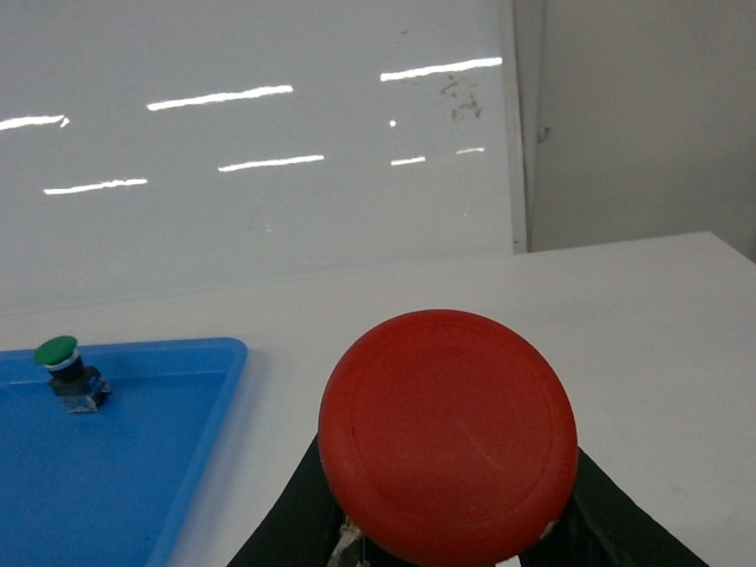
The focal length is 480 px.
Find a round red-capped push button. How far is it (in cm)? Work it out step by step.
Pixel: (447, 437)
Edges: (319, 438), (575, 438)
Apparent size = 575 - 319 = 256 px
True size ≈ 3.6 cm
Depth = focal length · true size / apparent size = 480 · 3.6 / 256 = 6.8 cm
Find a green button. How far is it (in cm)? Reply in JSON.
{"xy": [56, 351], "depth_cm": 43.0}
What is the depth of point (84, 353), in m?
0.494
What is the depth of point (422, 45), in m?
0.582
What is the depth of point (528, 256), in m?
0.628
